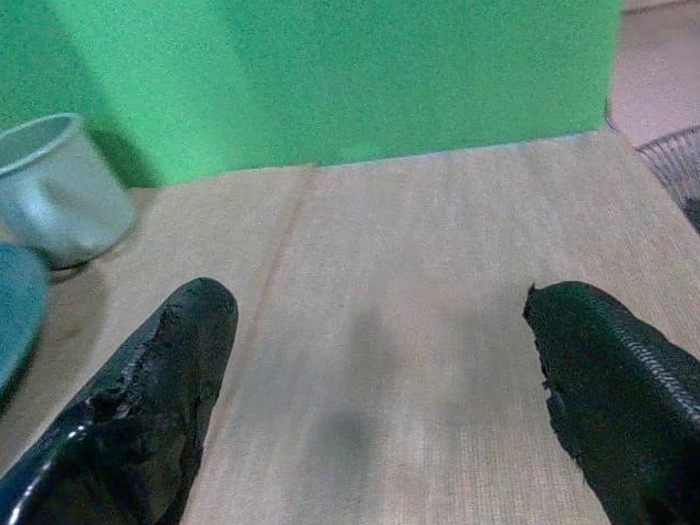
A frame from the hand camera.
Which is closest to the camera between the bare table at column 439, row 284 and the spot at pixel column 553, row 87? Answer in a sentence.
Of the bare table at column 439, row 284 and the spot at pixel column 553, row 87, the one in front from the camera's view is the bare table at column 439, row 284.
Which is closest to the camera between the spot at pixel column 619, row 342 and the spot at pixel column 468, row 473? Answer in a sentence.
Of the spot at pixel column 619, row 342 and the spot at pixel column 468, row 473, the one in front from the camera's view is the spot at pixel column 619, row 342.
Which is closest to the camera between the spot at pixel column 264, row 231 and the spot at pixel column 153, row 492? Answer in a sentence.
Of the spot at pixel column 264, row 231 and the spot at pixel column 153, row 492, the one in front from the camera's view is the spot at pixel column 153, row 492.
